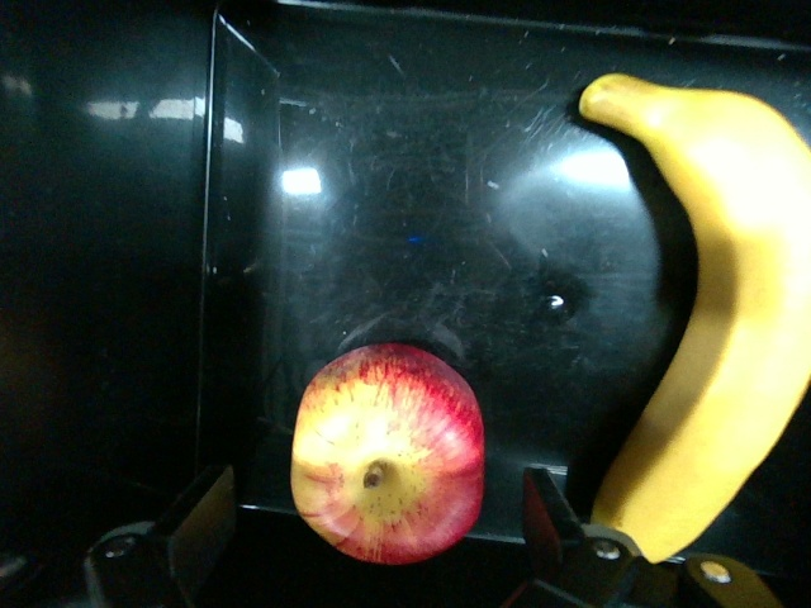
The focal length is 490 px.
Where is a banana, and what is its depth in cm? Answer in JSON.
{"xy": [722, 329], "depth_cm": 17.1}
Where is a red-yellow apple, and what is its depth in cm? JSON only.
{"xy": [387, 451], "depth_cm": 15.1}
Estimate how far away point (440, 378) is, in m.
0.166
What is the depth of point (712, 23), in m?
0.177
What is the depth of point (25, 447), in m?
0.129
